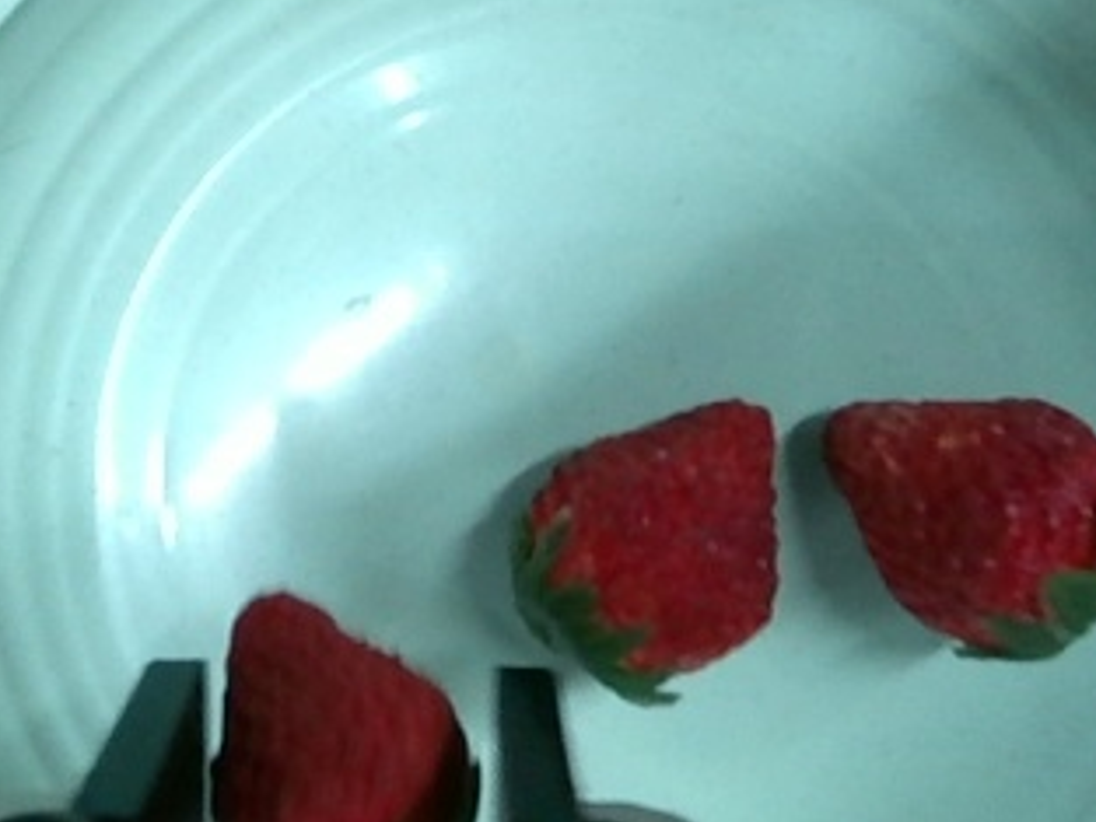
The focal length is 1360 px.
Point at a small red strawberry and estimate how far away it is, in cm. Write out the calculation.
Location: (999, 519)
Endpoints: (987, 400), (987, 655)
Apparent span = 655 - 400 = 255 px
Real span ≈ 3.0 cm
Distance = focal length × real span / apparent span = 1360 × 3.0 / 255 = 16.0 cm
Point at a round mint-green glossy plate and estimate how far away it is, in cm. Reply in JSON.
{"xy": [533, 89], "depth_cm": 17.9}
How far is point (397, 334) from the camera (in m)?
0.185
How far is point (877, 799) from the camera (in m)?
0.184
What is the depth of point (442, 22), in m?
0.178
